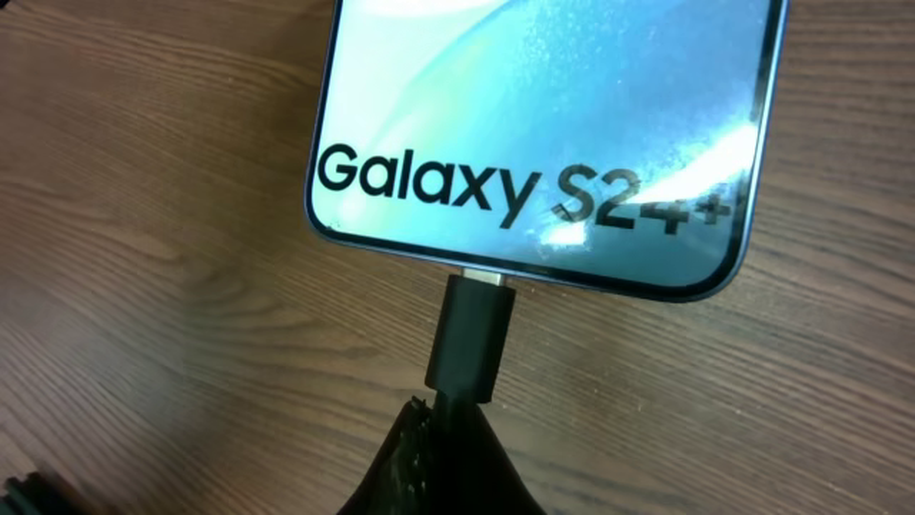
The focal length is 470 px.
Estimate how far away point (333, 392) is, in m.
0.29
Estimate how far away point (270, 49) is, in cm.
35.7
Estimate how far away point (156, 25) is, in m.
0.41
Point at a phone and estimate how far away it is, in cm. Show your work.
Position in the image: (538, 145)
Edge pixels: (324, 83), (761, 156)
Span in the image = √((761 - 324)² + (156 - 83)²) = 443 px
Actual span ≈ 7.5 cm
Depth = focal length · actual span / span in the image = 470 · 7.5 / 443 = 8.0 cm
